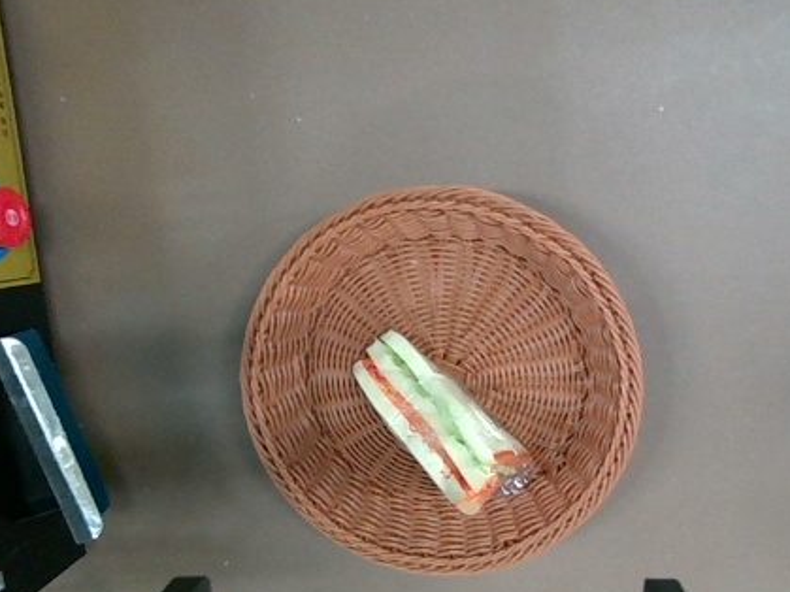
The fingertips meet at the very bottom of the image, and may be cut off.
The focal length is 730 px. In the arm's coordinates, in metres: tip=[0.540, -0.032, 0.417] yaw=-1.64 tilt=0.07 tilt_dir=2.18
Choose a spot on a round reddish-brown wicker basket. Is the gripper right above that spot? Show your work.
Round reddish-brown wicker basket: pixel (493, 289)
Where the gripper would land: (498, 313)
Offset right in the image ≈ -0.004 m
Offset up in the image ≈ 0.018 m
Image right, in the arm's axes = (cos(yaw), sin(yaw)) = (cos(-1.64), sin(-1.64)) = (-0.069, -0.998)
Image up, in the arm's axes = (-sin(yaw), cos(yaw)) = (0.998, -0.069)
Move = offset right × image right + offset up × image up = -0.004 × (-0.069, -0.998) + 0.018 × (0.998, -0.069) = (0.018, 0.003) m
Target = tip + move = (0.540, -0.032) + (0.018, 0.003) = (0.558, -0.029) m
Distance to move = √(0.018² + 0.003²) = 0.018 m
Lined up (within 0.02 m)? 0.018 < 0.02, so yes
